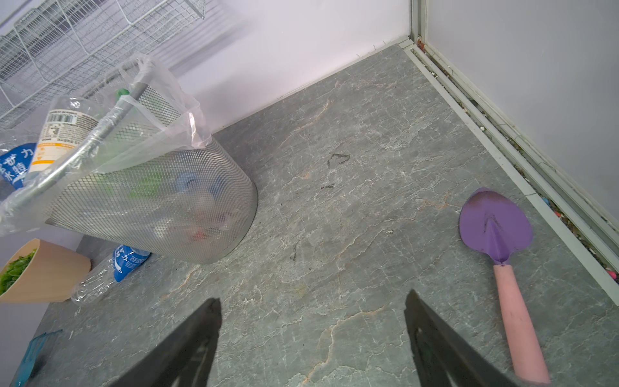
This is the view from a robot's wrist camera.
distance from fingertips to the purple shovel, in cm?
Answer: Approximately 28.9cm
